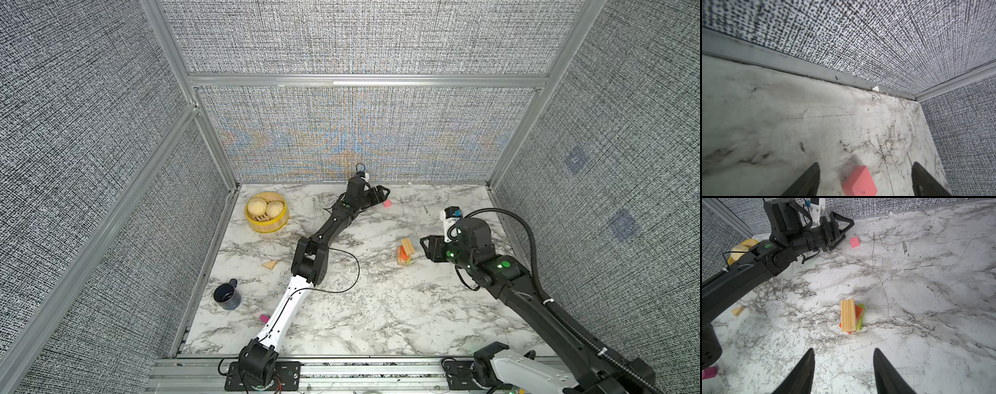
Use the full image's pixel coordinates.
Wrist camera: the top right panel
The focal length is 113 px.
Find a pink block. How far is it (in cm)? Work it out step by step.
Location: (860, 185)
Opposite edges: (845, 193), (873, 180)
Span in pixels = sqrt((873 - 845)^2 + (193 - 180)^2) = 31 px
Actual span ≈ 3.2 cm
Distance = focal length * actual span / span in pixels = 113 * 3.2 / 31 = 11.7 cm
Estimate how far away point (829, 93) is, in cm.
14.0
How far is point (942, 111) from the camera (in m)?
0.509
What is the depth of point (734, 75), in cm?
8.1
